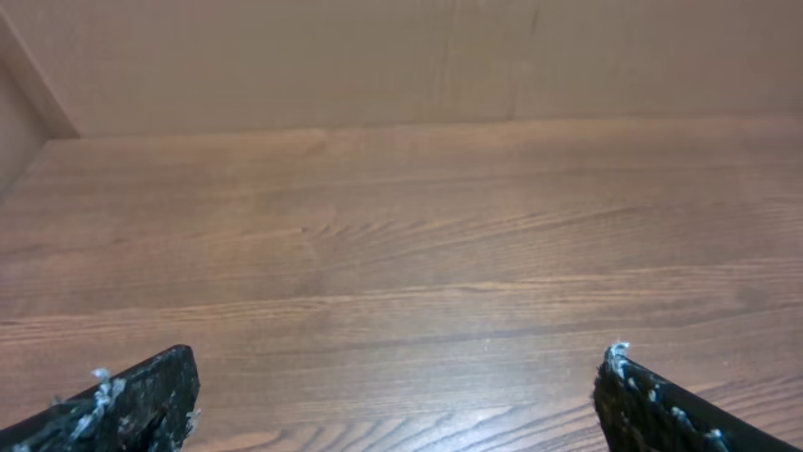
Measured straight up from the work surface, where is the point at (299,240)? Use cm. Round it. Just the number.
0
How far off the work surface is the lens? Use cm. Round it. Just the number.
47
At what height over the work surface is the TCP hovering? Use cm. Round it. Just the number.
37
